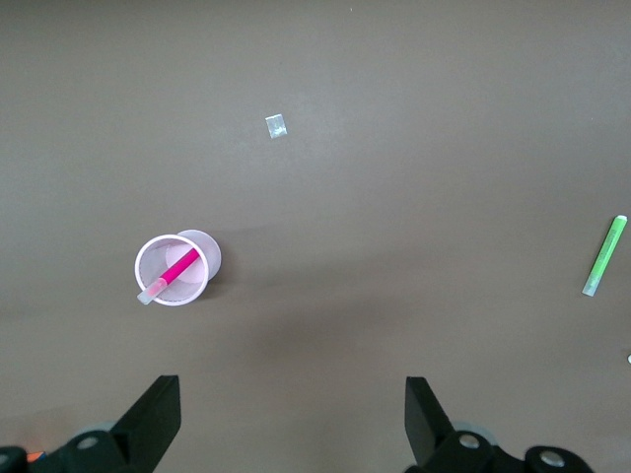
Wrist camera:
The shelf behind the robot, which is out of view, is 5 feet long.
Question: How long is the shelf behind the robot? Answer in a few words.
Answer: 5 feet

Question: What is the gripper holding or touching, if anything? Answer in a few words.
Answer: Nothing that can be seen

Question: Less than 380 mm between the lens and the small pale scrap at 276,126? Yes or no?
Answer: No.

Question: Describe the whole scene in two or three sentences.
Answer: A plain grey-brown surface is seen from above, with two black gripper fingers at the bottom edge. A pale cup on the left has a bright pink marker in it, and a green marker lies near the right edge. A small shiny, pale square sits towards the top.

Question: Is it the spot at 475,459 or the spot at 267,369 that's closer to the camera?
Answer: The spot at 475,459.

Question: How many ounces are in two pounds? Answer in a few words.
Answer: 32 ounces

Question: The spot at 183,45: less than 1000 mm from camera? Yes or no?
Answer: Yes.

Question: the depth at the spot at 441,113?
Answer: 545 mm.

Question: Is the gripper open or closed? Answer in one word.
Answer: Open

